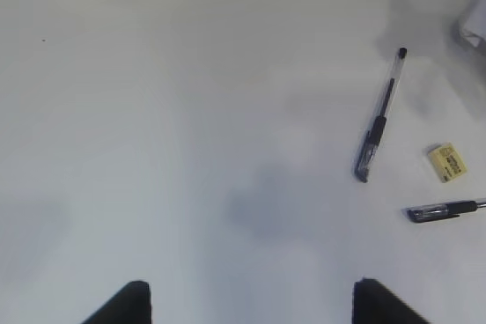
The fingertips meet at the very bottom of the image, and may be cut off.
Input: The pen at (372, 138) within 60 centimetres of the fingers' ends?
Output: yes
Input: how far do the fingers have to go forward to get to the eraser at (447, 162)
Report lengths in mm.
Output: approx. 290 millimetres
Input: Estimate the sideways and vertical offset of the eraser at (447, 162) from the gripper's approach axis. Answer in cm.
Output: 18.4 centimetres to the right, then 4.3 centimetres down
